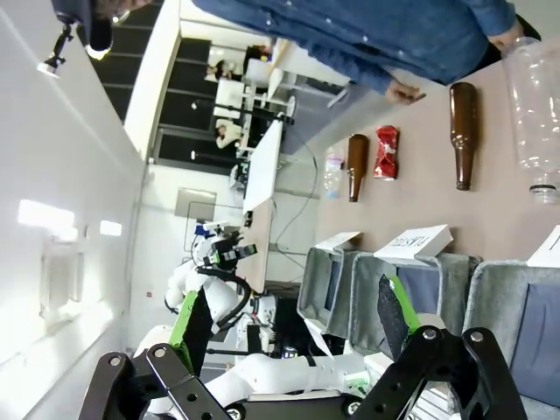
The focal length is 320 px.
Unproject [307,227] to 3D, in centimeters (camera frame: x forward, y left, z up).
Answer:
(337.1, -28.6, -13.2)

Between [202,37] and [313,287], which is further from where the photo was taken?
[202,37]

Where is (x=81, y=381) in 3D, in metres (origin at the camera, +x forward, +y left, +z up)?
(2.737, 2.220, -1.850)

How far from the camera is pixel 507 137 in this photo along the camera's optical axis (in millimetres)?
418

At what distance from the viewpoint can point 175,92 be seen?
5.95 m

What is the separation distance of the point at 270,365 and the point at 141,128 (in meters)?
5.44

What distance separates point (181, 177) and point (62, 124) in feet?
11.32

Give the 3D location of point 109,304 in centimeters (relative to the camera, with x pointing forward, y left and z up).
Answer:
(384.9, 234.5, -121.8)

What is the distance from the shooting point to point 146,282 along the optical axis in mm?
5149

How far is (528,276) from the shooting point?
34.1 centimetres

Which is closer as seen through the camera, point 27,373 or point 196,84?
point 27,373

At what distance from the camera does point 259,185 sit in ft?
7.96

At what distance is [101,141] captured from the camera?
10.535ft

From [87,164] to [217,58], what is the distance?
3.94 meters

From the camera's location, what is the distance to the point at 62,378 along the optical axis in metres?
2.32

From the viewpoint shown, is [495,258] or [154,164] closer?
[495,258]

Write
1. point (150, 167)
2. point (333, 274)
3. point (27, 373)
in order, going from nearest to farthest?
point (333, 274) → point (27, 373) → point (150, 167)

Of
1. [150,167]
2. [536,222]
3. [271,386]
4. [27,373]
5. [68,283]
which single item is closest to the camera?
[536,222]

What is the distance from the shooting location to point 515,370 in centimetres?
32.9

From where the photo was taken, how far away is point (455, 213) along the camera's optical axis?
52.9cm

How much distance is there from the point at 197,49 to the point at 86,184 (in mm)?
4371

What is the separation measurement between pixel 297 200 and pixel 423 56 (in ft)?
9.32

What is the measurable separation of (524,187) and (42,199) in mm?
2913
